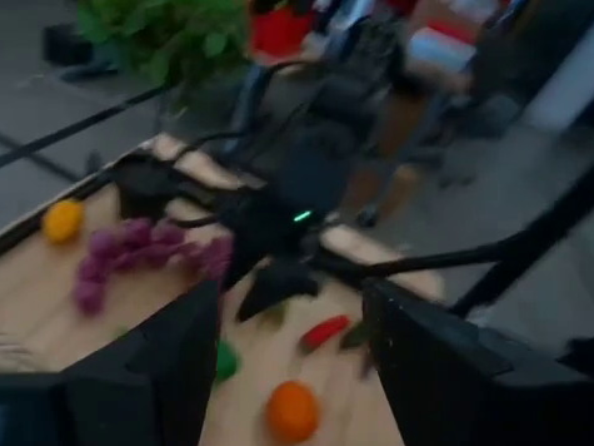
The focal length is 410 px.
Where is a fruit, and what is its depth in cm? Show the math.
Location: (61, 221)
Edges: (62, 201), (62, 242)
Size in the image = 242 − 201 = 41 px
Real size ≈ 6.9 cm
Distance from the camera = focal length × real size ÷ size in the image = 410 × 6.9 ÷ 41 = 69.0 cm
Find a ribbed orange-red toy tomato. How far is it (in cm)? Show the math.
Location: (291, 409)
Edges: (266, 412), (318, 412)
Size in the image = 318 − 266 = 52 px
Real size ≈ 6.6 cm
Distance from the camera = focal length × real size ÷ size in the image = 410 × 6.6 ÷ 52 = 52.0 cm
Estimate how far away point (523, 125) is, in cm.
480.6
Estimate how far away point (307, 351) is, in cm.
66.7
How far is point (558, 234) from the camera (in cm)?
61.6
